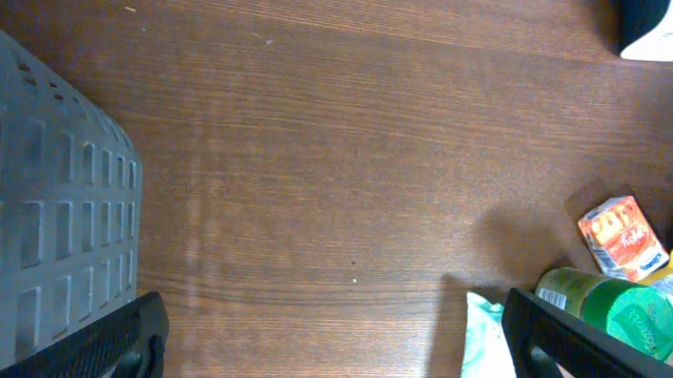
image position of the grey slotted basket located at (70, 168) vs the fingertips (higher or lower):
Higher
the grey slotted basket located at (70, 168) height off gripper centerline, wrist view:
Up by 0.3 cm
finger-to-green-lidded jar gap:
29.4 cm
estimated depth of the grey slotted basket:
18.1 cm
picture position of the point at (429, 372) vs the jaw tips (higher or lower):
Lower
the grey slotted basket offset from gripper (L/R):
Left by 14.2 cm
